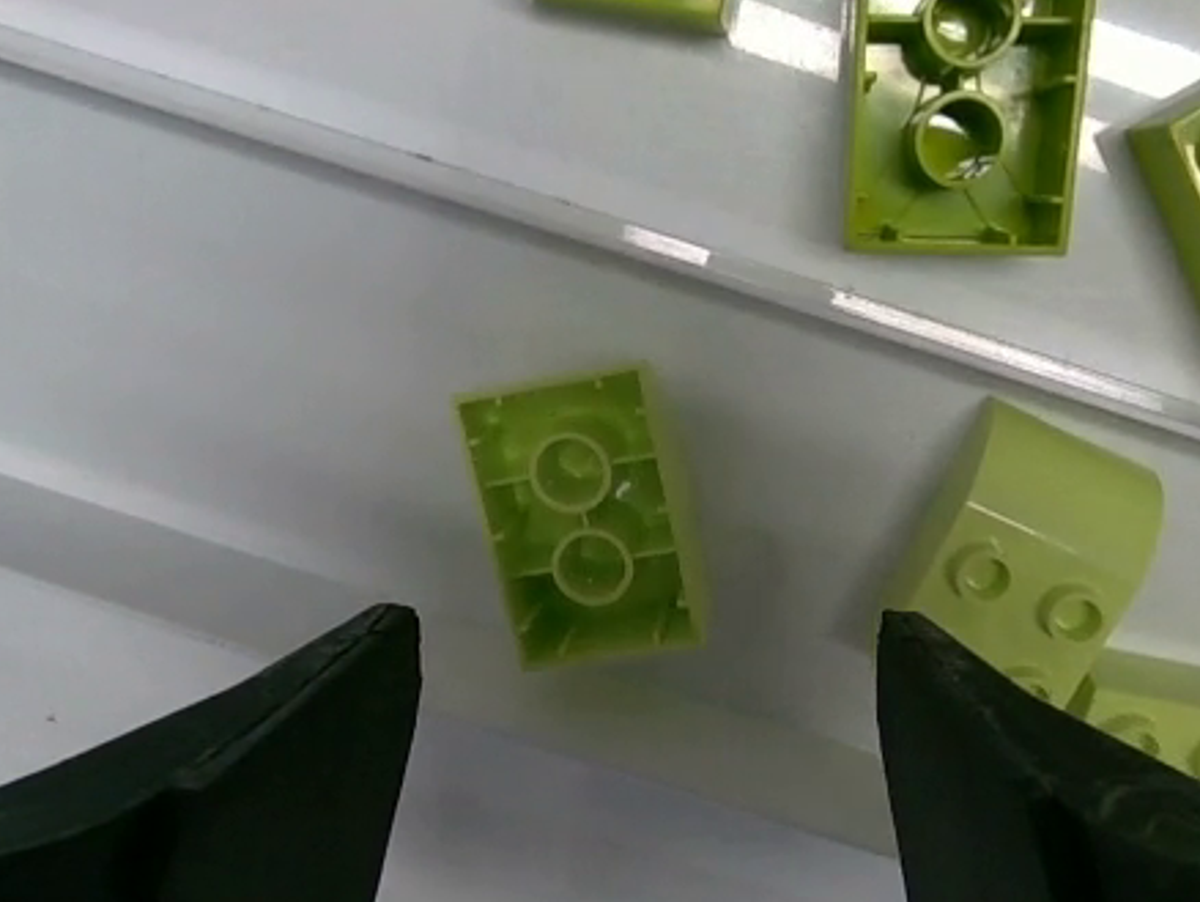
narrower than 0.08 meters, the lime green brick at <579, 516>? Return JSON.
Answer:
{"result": true}
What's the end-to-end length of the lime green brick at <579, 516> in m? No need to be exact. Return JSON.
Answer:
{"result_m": 0.05}
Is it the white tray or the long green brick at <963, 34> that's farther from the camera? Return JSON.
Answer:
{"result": "white tray"}
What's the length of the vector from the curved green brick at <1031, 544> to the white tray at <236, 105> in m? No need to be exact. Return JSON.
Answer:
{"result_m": 0.15}
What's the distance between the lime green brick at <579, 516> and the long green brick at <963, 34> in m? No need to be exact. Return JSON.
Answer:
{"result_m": 0.09}
